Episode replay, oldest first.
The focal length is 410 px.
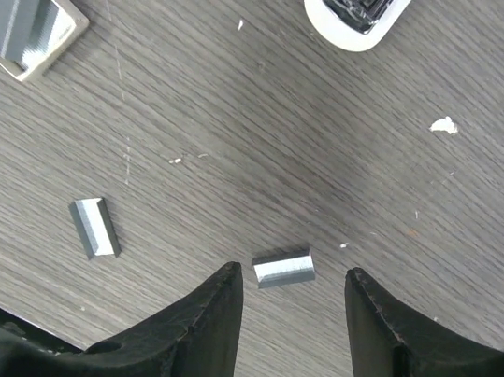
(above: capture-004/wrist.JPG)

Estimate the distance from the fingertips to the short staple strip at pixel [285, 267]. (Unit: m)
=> Roughly 0.028 m
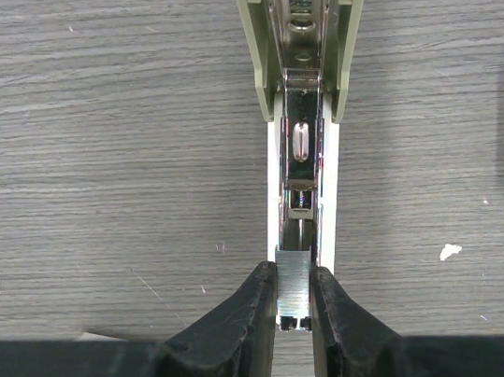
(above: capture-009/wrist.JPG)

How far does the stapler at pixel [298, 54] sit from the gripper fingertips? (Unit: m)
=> Roughly 0.075 m
